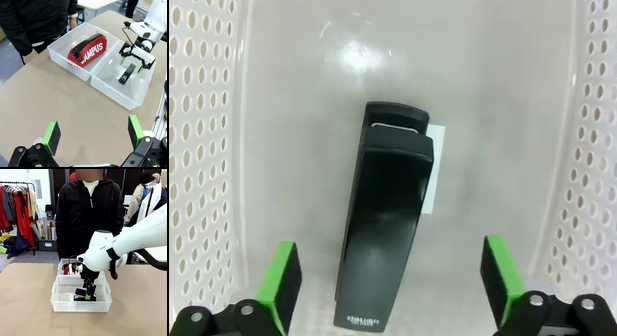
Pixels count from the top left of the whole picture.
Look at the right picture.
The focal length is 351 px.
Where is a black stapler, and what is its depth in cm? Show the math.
Pixel: (383, 243)
Opposite edges: (348, 212), (417, 223)
Span in pixels = √((417 − 348)² + (223 − 212)²) = 70 px
Physical span ≈ 2.9 cm
Depth = focal length × physical span ÷ span in pixels = 351 × 2.9 ÷ 70 = 14.5 cm
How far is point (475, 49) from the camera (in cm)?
17.6
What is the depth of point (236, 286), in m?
0.195
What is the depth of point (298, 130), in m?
0.184
